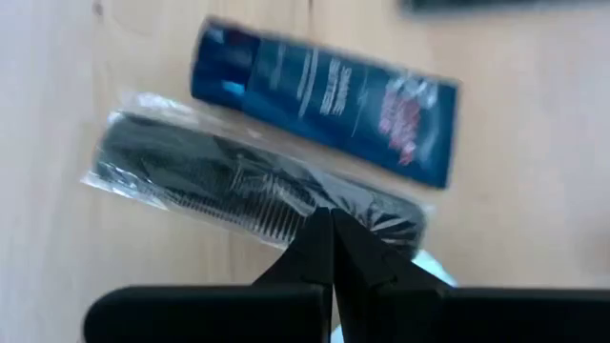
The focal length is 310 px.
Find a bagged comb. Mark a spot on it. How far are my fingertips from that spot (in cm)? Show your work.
Where the fingertips would meet: pixel (333, 223), depth ≈ 10.9 cm
Bagged comb: pixel (170, 165), depth ≈ 11.7 cm
Forward = object depth − fingertip depth = 11.7 − 10.9 = 0.8 cm
Right of the fingertips ≈ -6.1 cm
Down from the fingertips ≈ -2.0 cm
Distance = √(forward² + right² + down²) = √(0.8² + (-6.1)² + (-2.0)²) = 6.5 cm
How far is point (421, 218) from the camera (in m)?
0.126
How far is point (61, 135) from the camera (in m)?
0.118
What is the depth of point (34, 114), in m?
0.119
